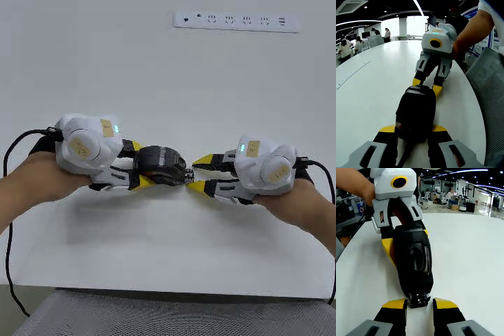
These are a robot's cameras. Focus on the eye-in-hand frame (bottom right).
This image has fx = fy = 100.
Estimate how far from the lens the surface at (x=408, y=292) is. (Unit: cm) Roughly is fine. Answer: 12 cm
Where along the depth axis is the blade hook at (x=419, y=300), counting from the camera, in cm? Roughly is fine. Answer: 11 cm
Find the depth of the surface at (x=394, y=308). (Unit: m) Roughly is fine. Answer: 0.08 m
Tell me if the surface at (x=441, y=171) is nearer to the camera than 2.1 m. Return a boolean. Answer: false
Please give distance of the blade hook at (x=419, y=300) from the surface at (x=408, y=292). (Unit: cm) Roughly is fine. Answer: 2 cm
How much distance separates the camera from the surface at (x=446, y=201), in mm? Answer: 4362 mm
